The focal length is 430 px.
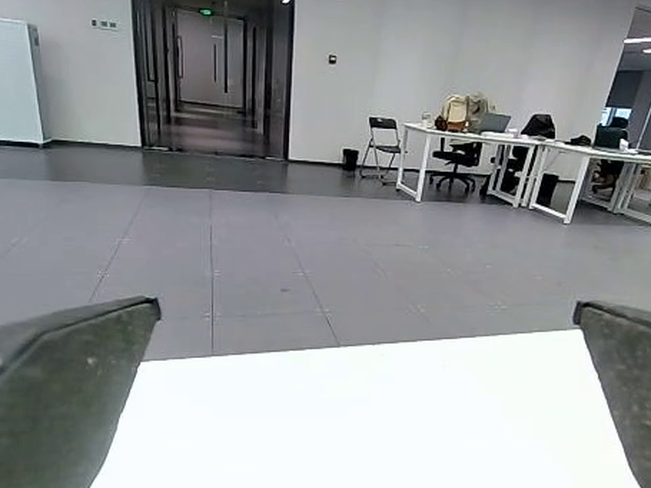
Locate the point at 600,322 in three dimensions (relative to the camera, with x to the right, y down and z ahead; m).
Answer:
(0.055, 0.016, 0.082)

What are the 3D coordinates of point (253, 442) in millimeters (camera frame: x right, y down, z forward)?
(-47, 132, 283)

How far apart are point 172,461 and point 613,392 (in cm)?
26.3

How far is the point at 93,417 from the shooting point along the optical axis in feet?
0.26

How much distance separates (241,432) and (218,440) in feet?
0.05

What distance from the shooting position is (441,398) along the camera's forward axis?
1.108ft

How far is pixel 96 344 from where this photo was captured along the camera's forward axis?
0.08 meters

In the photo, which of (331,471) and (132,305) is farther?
(331,471)

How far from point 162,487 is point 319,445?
0.315 ft

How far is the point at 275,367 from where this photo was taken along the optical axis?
1.186 ft

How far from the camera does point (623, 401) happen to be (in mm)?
73

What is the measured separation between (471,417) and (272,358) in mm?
171

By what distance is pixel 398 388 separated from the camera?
1.135 ft

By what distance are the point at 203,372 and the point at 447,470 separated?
19.8 cm

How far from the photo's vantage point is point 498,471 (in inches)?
10.61

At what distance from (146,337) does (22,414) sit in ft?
0.11

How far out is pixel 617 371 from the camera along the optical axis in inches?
2.96

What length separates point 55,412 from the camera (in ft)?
0.22

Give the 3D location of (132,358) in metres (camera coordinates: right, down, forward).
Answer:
(-0.039, 0.023, 0.091)
